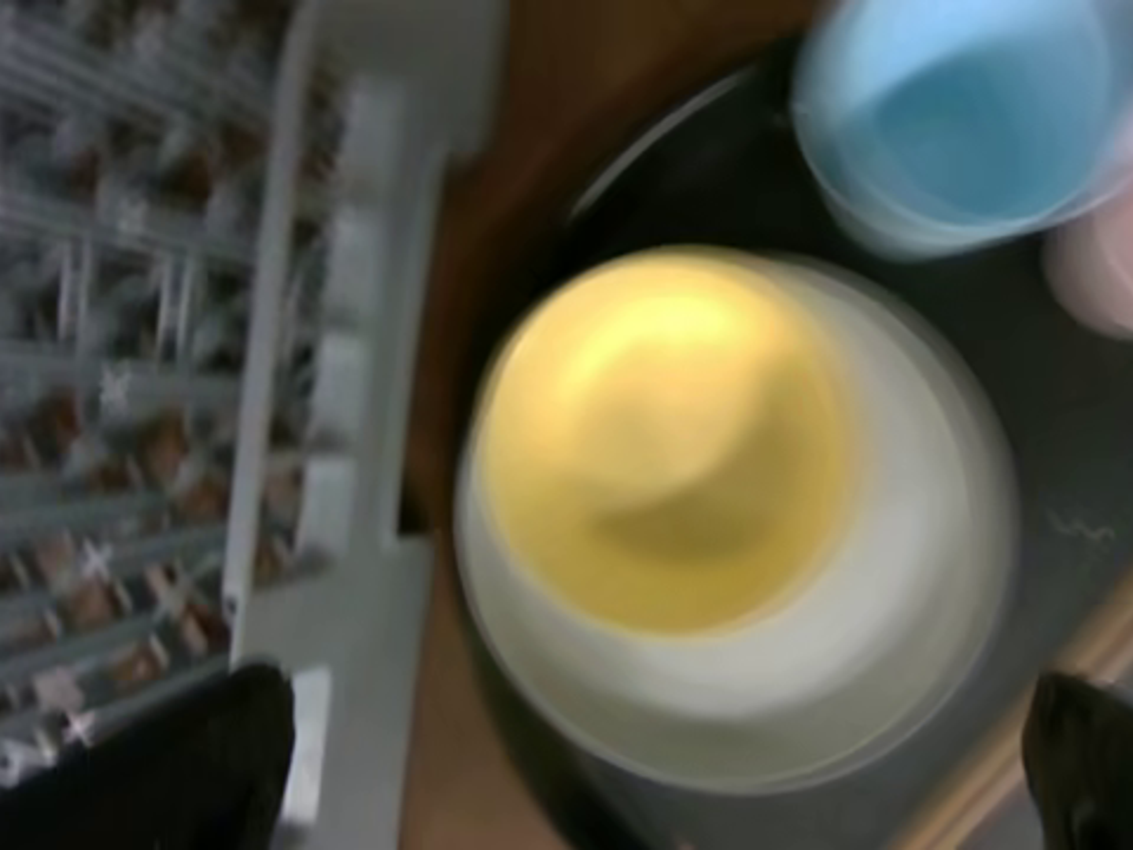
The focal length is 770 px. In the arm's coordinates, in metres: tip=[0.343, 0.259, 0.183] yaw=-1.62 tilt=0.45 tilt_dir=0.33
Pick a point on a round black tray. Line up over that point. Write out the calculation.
Round black tray: at (1120, 412)
Going straight down, the gripper lands at: (748, 515)
Error right in the image ≈ 0.125 m
Error up in the image ≈ 0.038 m
Image right, in the arm's axes = (cos(yaw), sin(yaw)) = (cos(-1.62), sin(-1.62)) = (-0.049, -0.999)
Image up, in the arm's axes = (-sin(yaw), cos(yaw)) = (0.999, -0.049)
Move = error right × image right + error up × image up = 0.125 × (-0.049, -0.999) + 0.038 × (0.999, -0.049) = (0.032, -0.127) m
Goal = tip + move = (0.343, 0.259) + (0.032, -0.127) = (0.375, 0.132) m
Length of the move = √(0.032² + (-0.127)²) = 0.131 m
Lined up to begin with (within 0.02 m)? 0.131 ≥ 0.02, so no
